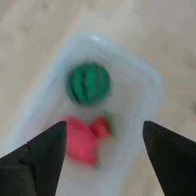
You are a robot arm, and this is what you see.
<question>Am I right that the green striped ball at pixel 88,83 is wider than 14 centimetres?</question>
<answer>No</answer>
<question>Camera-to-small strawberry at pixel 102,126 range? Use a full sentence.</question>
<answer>Relative to the camera, the small strawberry at pixel 102,126 sits at a depth of 24 centimetres.</answer>
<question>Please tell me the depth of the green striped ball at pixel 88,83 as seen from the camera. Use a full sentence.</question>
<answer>The green striped ball at pixel 88,83 lies at roughly 21 centimetres from the camera.</answer>
